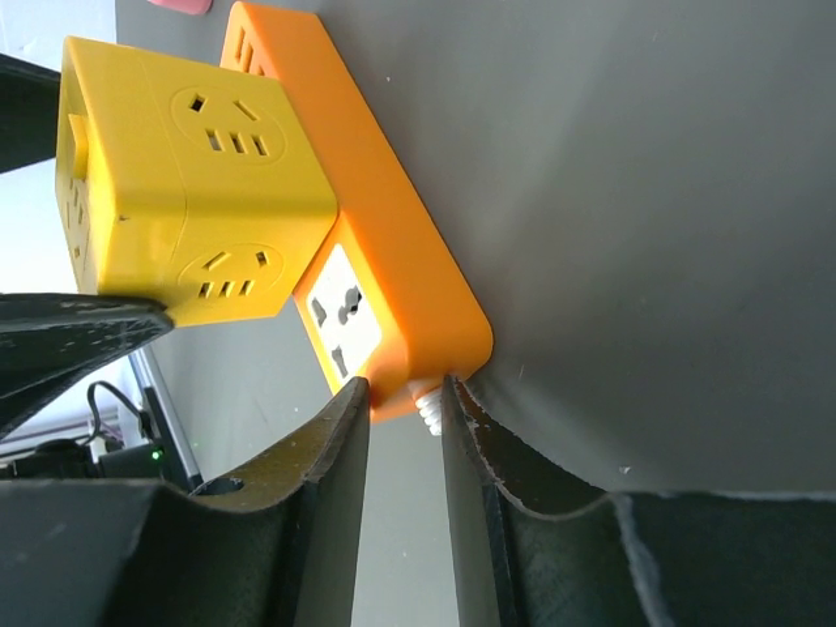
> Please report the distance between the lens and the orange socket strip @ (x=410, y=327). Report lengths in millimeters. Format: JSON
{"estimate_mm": 132}
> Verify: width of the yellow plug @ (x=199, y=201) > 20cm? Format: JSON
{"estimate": false}
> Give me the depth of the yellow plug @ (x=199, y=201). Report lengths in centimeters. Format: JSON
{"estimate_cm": 12.5}
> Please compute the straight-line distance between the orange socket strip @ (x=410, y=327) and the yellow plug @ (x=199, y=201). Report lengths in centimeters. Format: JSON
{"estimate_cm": 6.1}
